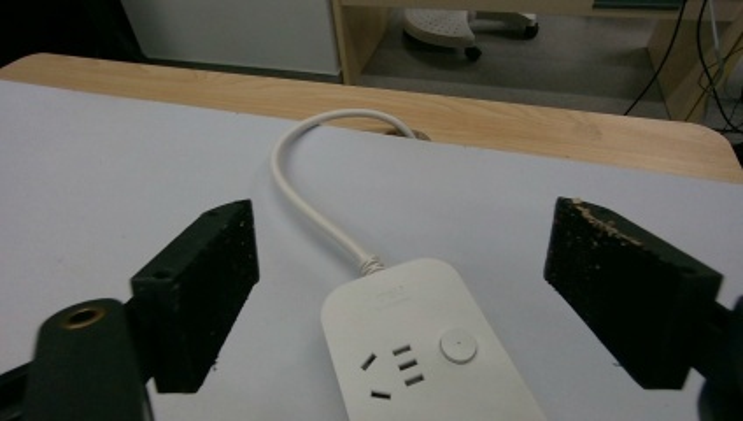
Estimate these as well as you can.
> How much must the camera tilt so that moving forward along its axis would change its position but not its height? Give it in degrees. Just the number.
48
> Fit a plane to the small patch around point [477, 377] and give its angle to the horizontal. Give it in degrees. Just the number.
1
